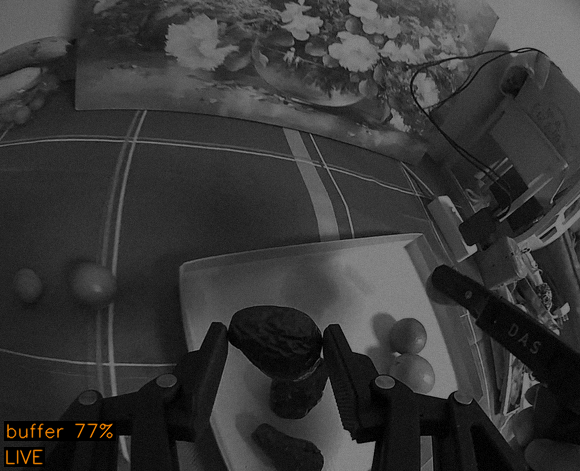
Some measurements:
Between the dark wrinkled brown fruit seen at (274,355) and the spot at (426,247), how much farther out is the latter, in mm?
Roughly 211 mm farther from the camera.
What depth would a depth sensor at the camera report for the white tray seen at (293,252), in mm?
Its depth is about 230 mm.
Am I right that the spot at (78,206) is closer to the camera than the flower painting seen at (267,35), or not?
Yes.
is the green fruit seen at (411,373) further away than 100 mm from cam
Yes.
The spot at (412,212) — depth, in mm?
It's about 400 mm away.
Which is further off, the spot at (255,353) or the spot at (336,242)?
My answer is the spot at (336,242).
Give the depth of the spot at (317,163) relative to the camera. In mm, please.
Maybe 348 mm.
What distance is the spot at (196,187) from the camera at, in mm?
I'd say 248 mm.
